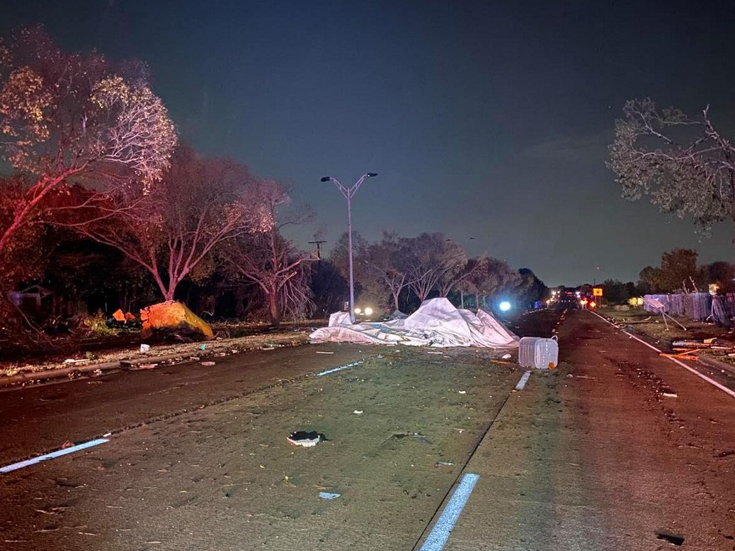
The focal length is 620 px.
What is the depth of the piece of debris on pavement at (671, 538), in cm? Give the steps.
Edge pixels: (655, 532), (683, 542)
True size ≈ 23.9 cm
Size in the image = √((683 - 655)² + (542 - 532)²) = 30 px
Depth = focal length · true size / size in the image = 620 · 23.9 / 30 = 493.9 cm
